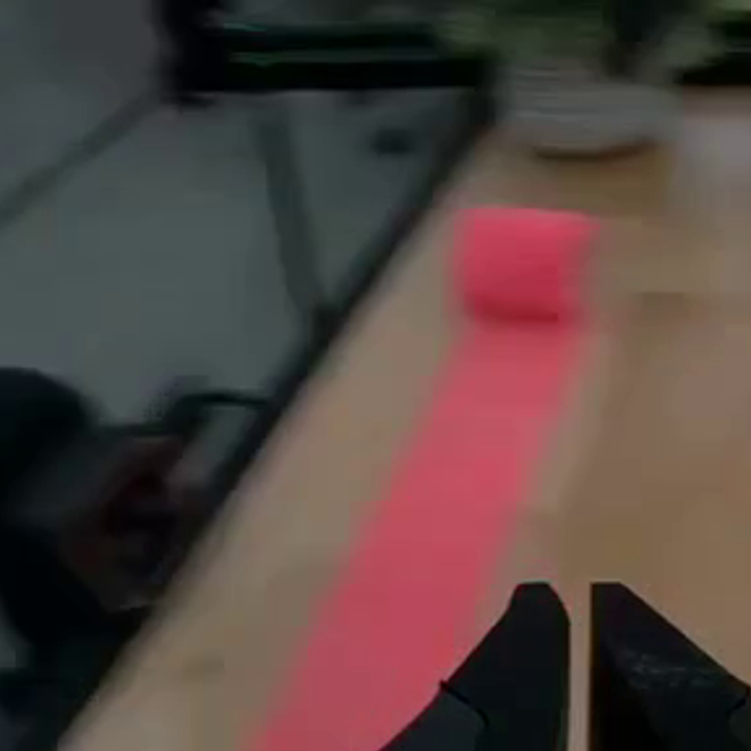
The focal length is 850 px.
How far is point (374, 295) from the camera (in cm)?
39.6
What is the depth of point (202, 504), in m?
0.297
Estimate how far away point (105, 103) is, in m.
2.840
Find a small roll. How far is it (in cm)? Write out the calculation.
Pixel: (528, 267)
Edges: (455, 265), (582, 265)
Apparent size = 582 - 455 = 127 px
Real size: about 5.3 cm
Depth = focal length * real size / apparent size = 850 * 5.3 / 127 = 35.5 cm
